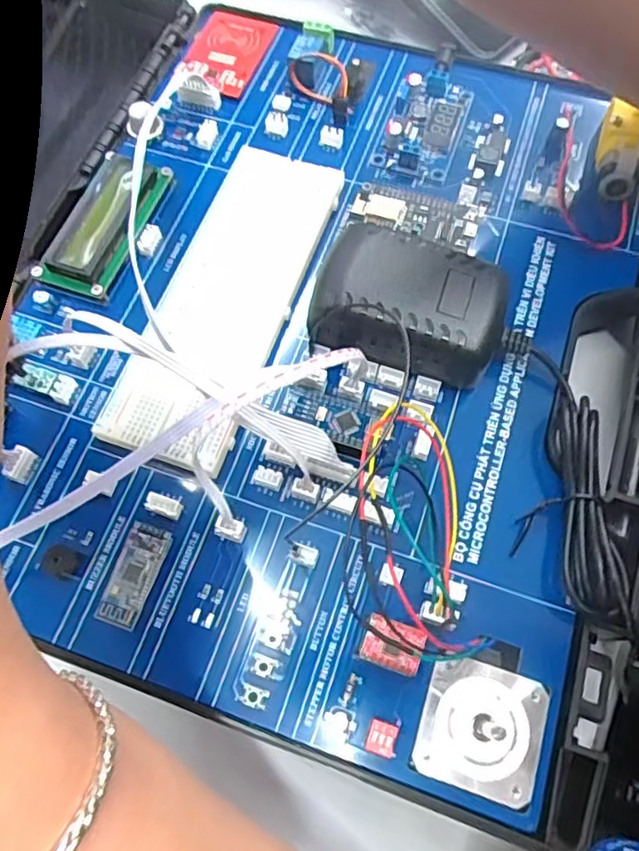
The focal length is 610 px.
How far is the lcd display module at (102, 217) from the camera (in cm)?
29.1
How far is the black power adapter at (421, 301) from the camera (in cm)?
26.0
